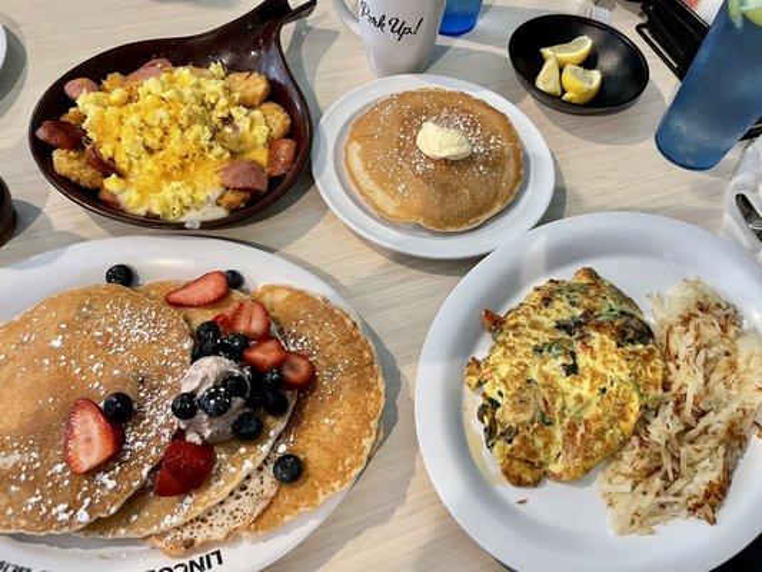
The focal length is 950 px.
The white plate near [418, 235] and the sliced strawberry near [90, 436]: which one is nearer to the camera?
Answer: the sliced strawberry
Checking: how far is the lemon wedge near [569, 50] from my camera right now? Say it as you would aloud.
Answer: eighty-two centimetres
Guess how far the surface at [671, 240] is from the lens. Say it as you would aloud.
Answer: seventy-two centimetres
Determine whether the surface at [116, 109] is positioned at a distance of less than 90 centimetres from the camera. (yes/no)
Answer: yes
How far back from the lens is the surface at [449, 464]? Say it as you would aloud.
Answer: sixty-one centimetres
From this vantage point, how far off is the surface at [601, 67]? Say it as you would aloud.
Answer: eighty-four centimetres
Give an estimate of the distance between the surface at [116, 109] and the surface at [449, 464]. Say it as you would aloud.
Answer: thirty-six centimetres
